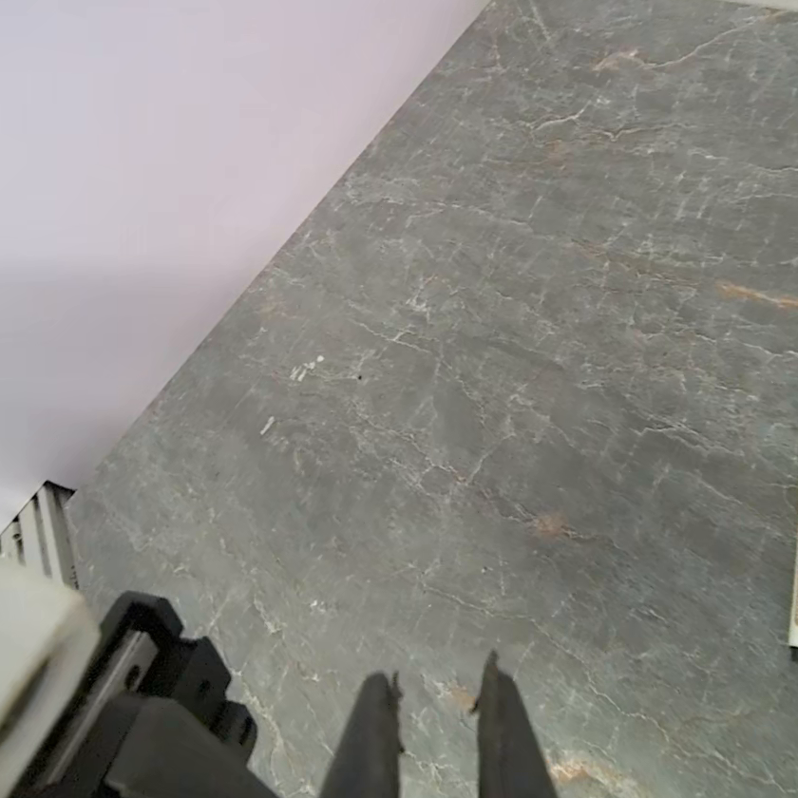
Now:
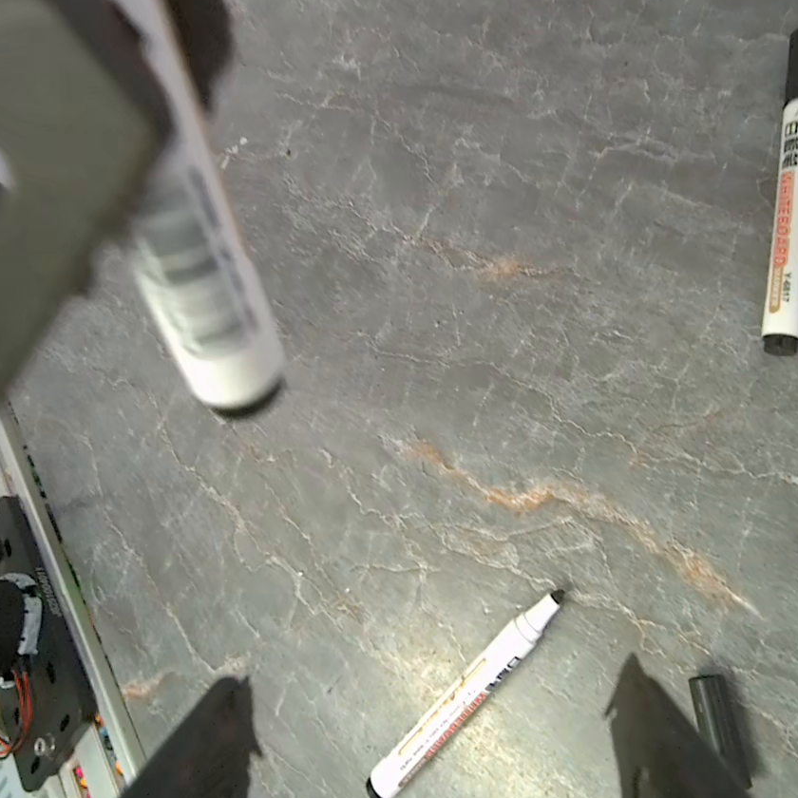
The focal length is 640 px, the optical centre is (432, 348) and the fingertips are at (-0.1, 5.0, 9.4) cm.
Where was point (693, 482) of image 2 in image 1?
[724, 784]
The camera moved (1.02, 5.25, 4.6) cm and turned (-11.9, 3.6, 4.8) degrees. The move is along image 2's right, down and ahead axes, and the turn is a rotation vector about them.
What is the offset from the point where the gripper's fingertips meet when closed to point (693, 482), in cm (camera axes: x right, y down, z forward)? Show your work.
Same point in image 1: (724, 784)
Lens distortion: small, but non-square pixels can throw off triangulation
Estimated depth: about 26.7 cm
Right of the camera: about 10.9 cm
Down from the camera: about 5.2 cm
From the fingertips = (right, down, depth) - fingertips = (10.9, 5.2, 26.7) - (-0.1, 5.0, 9.4) = (11.0, 0.2, 17.3) cm
Between the fingers? no
